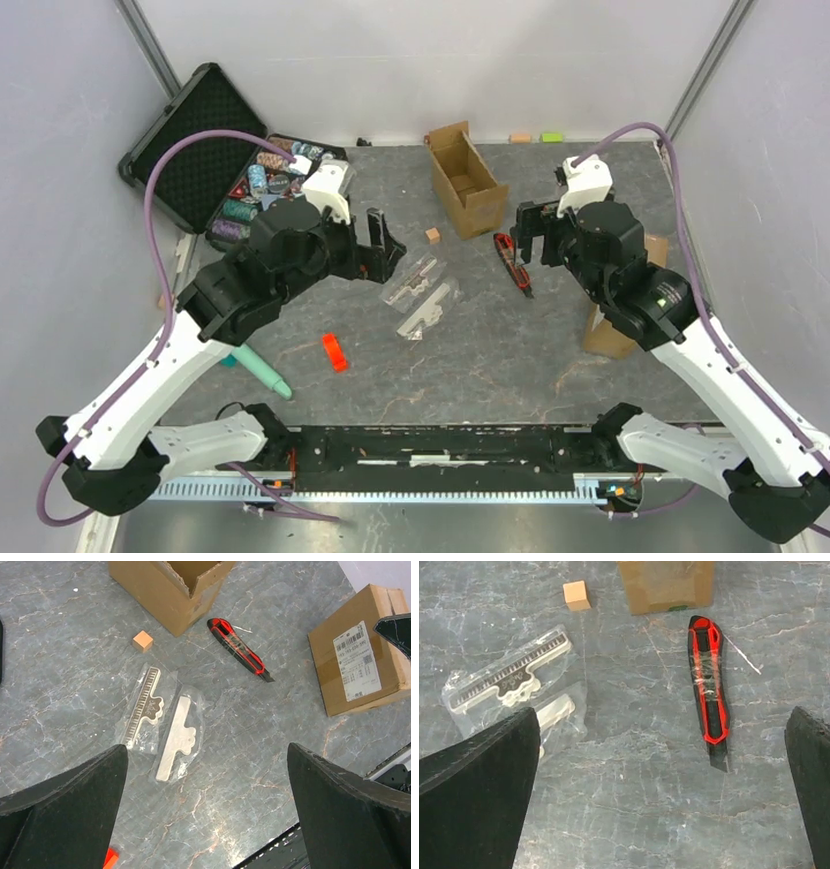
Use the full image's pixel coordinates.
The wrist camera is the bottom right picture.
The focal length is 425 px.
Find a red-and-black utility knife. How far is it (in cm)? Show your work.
Pixel: (708, 693)
Opposite edges: (703, 617), (714, 766)
Apparent size = sqrt((714 - 703)**2 + (766 - 617)**2) = 149 px
Real size ~ 16.2 cm
Distance = focal length * real size / apparent size = 425 * 16.2 / 149 = 46.2 cm
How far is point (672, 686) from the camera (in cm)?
46.9
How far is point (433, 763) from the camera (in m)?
0.09
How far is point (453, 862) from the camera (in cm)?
8.9
